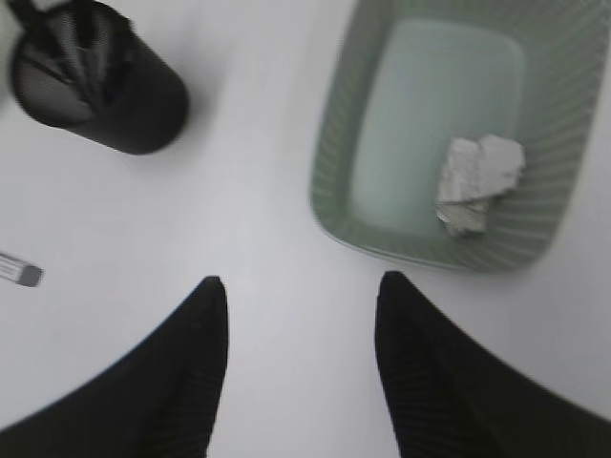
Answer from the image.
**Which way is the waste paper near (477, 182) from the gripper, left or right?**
Right.

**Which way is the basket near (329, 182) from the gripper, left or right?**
Right.

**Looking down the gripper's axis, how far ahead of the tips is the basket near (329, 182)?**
21.9 centimeters.

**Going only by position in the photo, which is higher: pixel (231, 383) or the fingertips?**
The fingertips.

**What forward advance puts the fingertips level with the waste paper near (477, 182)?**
18.7 centimeters.

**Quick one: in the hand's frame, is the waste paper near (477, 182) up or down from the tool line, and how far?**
Down: 3.8 centimeters.

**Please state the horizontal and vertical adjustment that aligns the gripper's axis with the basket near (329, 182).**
Right: 2.4 centimeters, down: 4.9 centimeters.

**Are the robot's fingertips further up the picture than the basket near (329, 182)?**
No.

